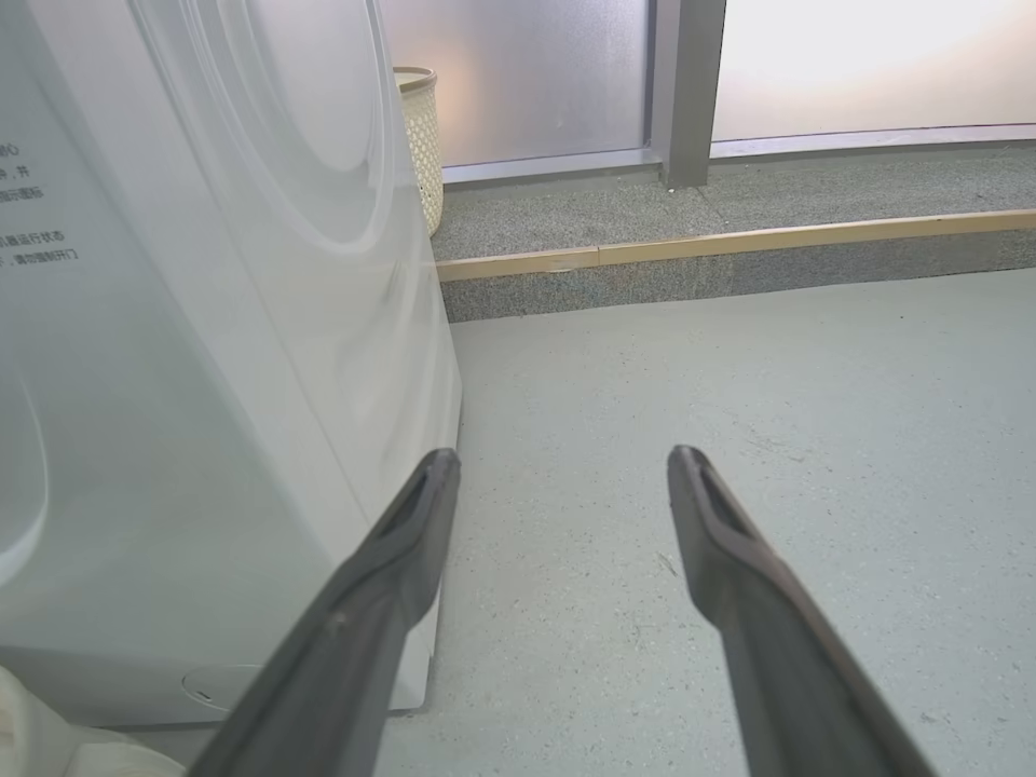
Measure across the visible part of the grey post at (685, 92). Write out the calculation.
True size ≈ 12.3 cm
Endpoints: (652, 90), (716, 95)
Size in pixels = √((716 − 652)² + (95 − 90)²) = 64 px
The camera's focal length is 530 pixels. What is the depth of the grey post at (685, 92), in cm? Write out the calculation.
Distance = focal length × true size ÷ size in pixels = 530 × 12.3 ÷ 64 = 101.9 cm
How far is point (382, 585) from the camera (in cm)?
7.5
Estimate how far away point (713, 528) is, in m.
0.088
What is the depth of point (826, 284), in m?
0.975
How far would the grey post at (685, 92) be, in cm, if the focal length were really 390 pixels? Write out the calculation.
Distance = focal length × true size ÷ size in pixels = 390 × 12.3 ÷ 64 = 75.0 cm
